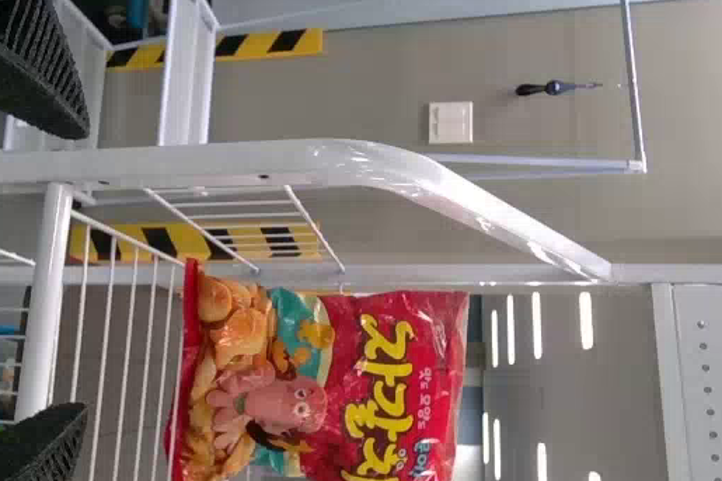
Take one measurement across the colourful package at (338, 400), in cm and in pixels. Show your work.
Real size ≈ 20.3 cm
Endpoints: (179, 387), (456, 410)
Size in pixels = √((456 - 179)² + (410 - 387)²) = 278 px
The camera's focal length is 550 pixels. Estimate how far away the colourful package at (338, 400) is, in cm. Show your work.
Depth = focal length · real size / size in pixels = 550 · 20.3 / 278 = 40.2 cm
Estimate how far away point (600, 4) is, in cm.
153.3
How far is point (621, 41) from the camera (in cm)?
149.8
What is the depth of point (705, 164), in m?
1.375
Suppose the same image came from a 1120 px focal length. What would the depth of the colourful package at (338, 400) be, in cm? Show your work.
Depth = focal length · real size / size in pixels = 1120 · 20.3 / 278 = 81.8 cm
